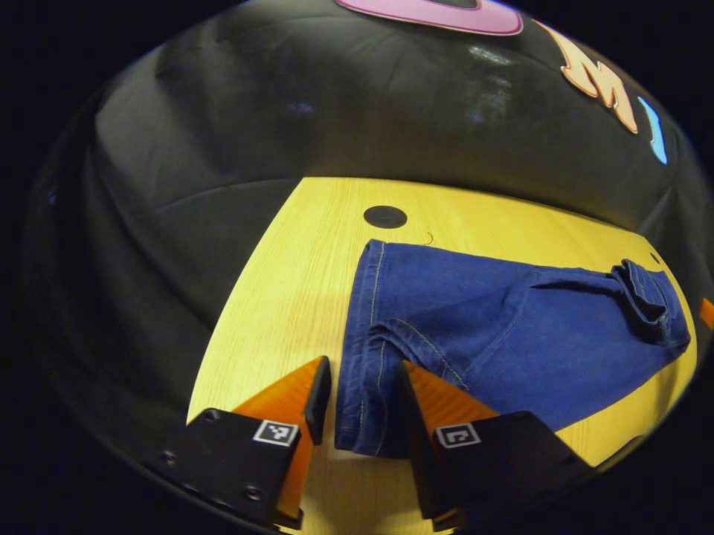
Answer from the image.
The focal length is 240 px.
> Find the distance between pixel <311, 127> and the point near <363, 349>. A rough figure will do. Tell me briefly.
From pixel <311, 127> to the point near <363, 349> it is 35 centimeters.
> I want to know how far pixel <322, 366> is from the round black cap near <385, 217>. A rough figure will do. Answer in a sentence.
The Euclidean distance from pixel <322, 366> to the round black cap near <385, 217> measures 22 centimeters.
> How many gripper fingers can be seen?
Two gripper fingers can be seen.
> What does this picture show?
A gripper with two orange and black fingers is over a piece of blue denim clothing lying partly folded on a light wooden surface, with a black padded surface decorated with colourful letters behind it.
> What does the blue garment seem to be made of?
It seems to be made of denim.
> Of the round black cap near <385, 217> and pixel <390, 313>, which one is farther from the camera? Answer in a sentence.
Depth comparison of pixel <390, 313> and the round black cap near <385, 217>: the farther is the round black cap near <385, 217>.
